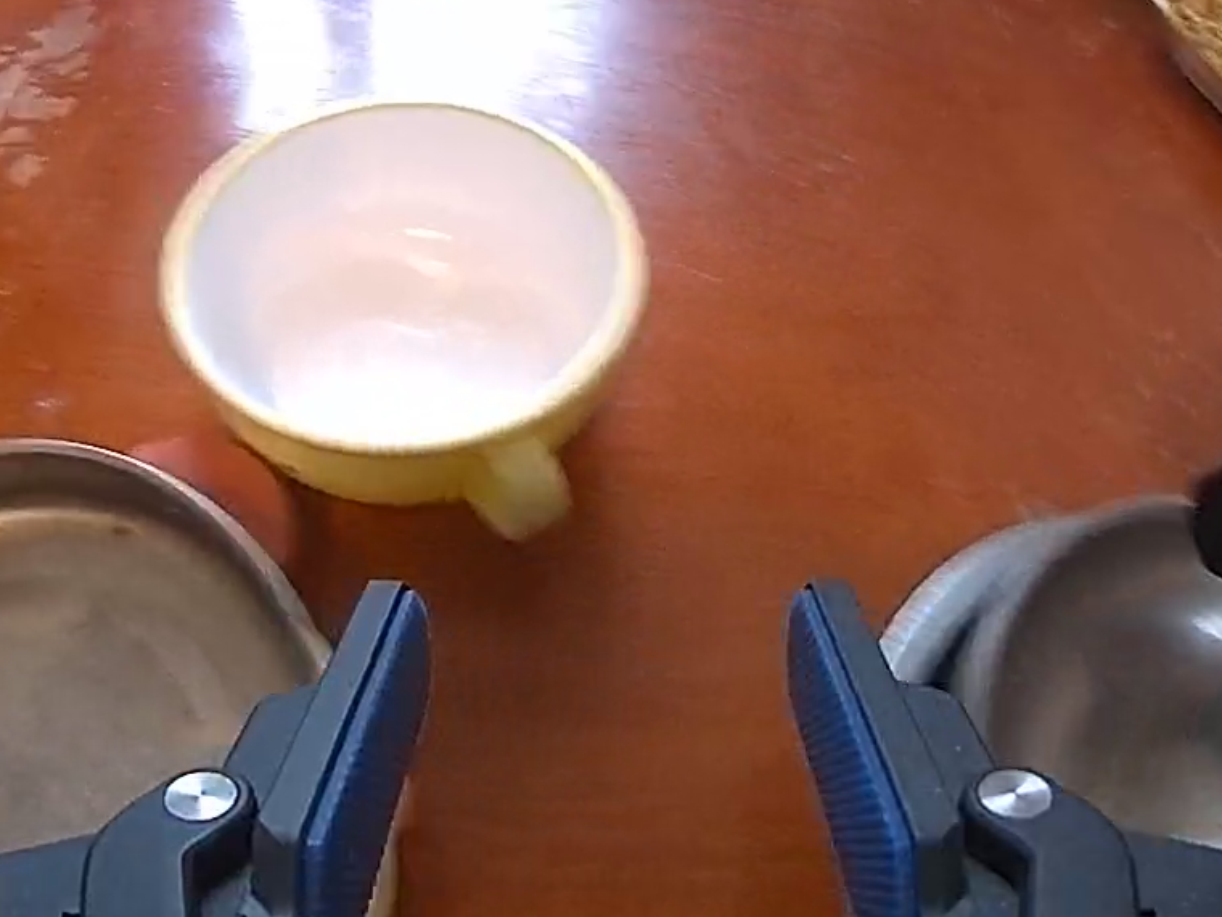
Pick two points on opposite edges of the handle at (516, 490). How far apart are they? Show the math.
Real span ≈ 2.2 cm
Edge pixels: (495, 446), (538, 533)
Apparent span = √((538 − 495)² + (533 − 446)²) = 97 px
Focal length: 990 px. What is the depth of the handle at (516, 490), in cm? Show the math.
Depth = focal length × real span / apparent span = 990 × 2.2 / 97 = 22.5 cm
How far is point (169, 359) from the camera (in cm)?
25.6
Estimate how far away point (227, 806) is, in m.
0.075
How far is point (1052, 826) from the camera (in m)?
0.071
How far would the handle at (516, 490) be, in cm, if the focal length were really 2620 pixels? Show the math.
Depth = focal length × real span / apparent span = 2620 × 2.2 / 97 = 59.4 cm
